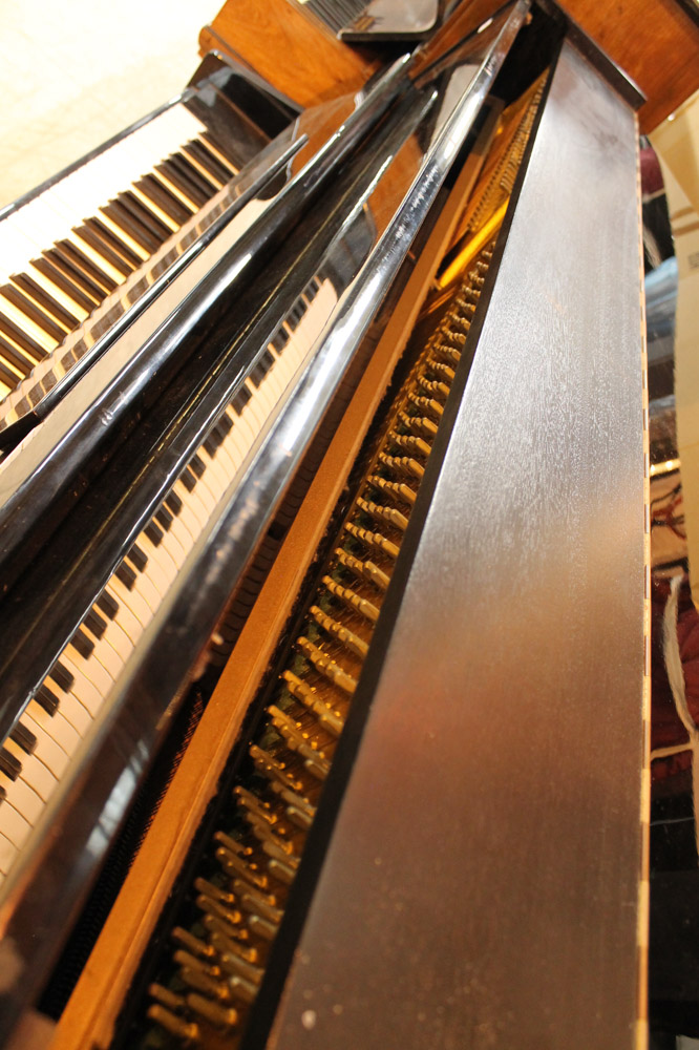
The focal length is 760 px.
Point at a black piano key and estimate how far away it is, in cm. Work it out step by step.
Position in the image: (45, 300)
Edge pixels: (14, 273), (77, 327)
Size in the image = √((77 - 14)² + (327 - 273)²) = 83 px
Actual size ≈ 8.5 cm
Depth = focal length × actual size / size in the image = 760 × 8.5 / 83 = 77.8 cm
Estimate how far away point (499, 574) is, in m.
0.509
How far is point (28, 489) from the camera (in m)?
0.472
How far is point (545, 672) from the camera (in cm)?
49.8
